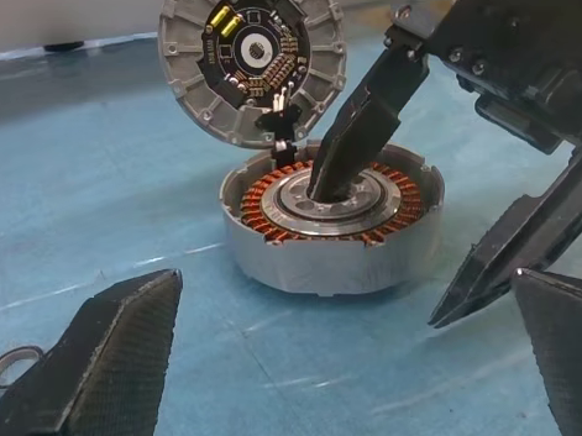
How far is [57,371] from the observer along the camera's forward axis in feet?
0.21

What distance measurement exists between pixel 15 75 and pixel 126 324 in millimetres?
538

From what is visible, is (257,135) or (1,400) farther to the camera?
(257,135)

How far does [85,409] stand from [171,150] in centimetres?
28.2

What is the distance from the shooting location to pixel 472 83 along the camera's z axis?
0.17 metres

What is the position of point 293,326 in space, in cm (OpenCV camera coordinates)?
(0.1, 4.1, 18.1)

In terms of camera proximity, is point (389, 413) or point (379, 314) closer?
point (389, 413)

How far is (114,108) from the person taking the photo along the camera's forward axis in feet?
1.34

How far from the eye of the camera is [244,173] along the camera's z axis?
22.7 cm

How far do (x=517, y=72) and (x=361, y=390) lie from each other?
11.0 cm

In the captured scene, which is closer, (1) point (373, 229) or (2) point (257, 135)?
(1) point (373, 229)

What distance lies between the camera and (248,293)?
19.9cm

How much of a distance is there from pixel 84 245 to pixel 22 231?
1.70 inches

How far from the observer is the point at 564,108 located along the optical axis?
143 millimetres

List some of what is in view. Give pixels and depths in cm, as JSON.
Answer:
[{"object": "housing", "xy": [330, 229], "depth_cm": 18.6}]

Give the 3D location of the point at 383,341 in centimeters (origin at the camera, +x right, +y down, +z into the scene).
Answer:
(3.3, 4.4, 17.2)

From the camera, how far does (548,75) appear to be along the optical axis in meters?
0.14

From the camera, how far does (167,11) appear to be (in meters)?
0.21
